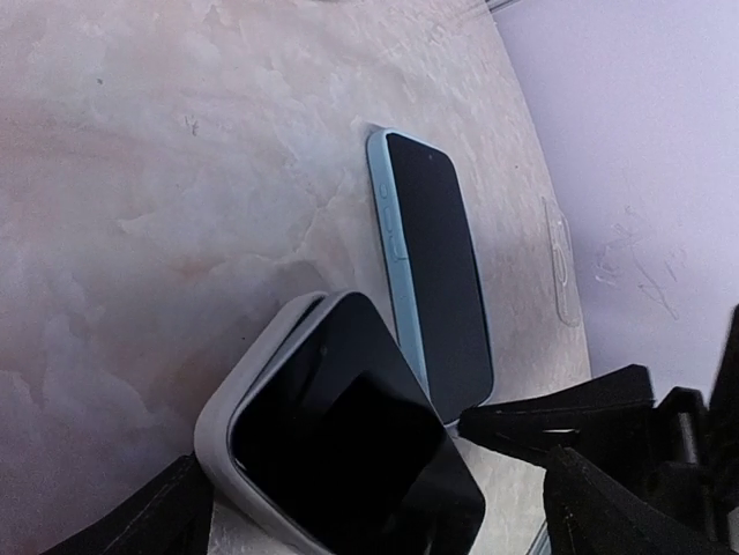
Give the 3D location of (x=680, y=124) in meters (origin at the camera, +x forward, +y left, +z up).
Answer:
(0.473, -0.481, 0.238)

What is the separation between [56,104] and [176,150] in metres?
0.043

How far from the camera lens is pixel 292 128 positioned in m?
0.159

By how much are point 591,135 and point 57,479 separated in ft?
2.358

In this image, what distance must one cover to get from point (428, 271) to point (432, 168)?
6.4 centimetres

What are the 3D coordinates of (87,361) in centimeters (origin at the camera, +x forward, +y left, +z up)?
(8.4, 7.1, -2.1)

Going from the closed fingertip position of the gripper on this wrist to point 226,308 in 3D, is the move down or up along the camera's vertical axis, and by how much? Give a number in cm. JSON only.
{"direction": "up", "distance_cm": 4.1}

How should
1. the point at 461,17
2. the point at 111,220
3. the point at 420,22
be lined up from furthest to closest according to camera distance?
the point at 461,17
the point at 420,22
the point at 111,220

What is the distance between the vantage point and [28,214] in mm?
77

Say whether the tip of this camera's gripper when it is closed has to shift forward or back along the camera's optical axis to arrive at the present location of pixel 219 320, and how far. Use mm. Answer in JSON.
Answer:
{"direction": "forward", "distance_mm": 24}

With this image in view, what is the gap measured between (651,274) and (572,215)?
16.3cm

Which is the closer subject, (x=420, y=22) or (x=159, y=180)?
(x=159, y=180)

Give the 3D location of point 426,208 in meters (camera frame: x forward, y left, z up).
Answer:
(0.206, -0.029, 0.036)

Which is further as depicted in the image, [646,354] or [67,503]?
[646,354]

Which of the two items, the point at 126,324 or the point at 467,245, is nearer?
the point at 126,324

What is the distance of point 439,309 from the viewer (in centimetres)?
19.6

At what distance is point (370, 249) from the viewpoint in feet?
0.598

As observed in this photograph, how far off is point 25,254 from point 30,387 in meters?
0.032

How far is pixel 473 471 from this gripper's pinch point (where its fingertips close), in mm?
148

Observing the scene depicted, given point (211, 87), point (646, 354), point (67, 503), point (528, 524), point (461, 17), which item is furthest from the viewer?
point (646, 354)

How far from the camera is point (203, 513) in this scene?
0.290ft

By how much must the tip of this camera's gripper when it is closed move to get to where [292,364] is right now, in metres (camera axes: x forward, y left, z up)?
(0.014, 0.023, 0.027)

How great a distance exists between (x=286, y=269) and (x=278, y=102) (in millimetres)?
71

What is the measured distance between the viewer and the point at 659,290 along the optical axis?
1.710 feet

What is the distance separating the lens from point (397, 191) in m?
0.189

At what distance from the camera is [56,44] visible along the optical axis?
3.30 inches

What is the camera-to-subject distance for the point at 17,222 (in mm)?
75
